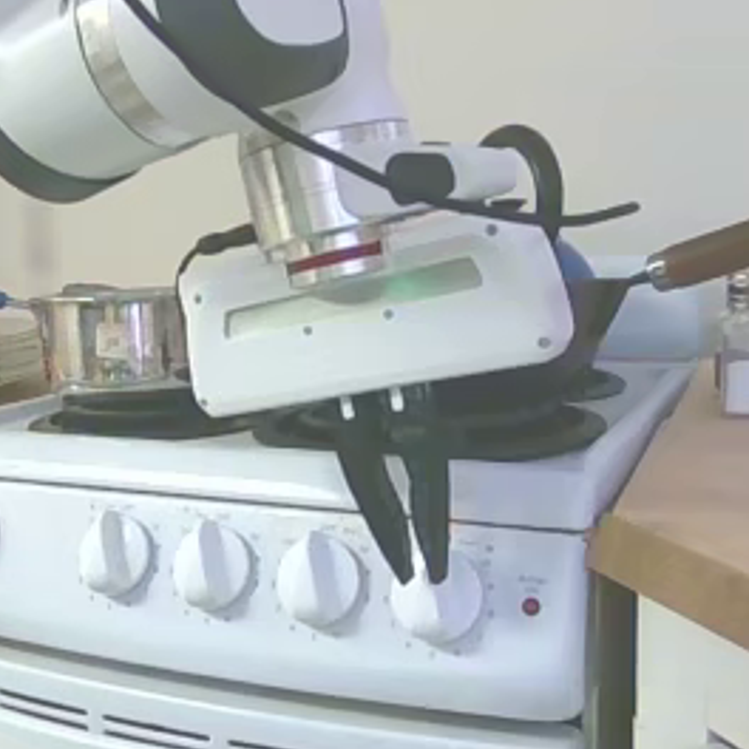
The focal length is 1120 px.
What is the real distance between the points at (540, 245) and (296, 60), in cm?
14.2
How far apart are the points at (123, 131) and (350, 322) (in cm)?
14.7
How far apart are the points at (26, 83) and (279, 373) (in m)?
0.189
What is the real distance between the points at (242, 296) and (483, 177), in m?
0.143
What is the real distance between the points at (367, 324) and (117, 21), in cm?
18.7
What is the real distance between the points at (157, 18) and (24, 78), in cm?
8.2
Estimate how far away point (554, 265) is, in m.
0.518
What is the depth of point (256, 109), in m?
0.465
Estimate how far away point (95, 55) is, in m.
0.463
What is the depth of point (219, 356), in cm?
59.0
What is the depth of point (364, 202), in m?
0.514
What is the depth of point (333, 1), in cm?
48.7
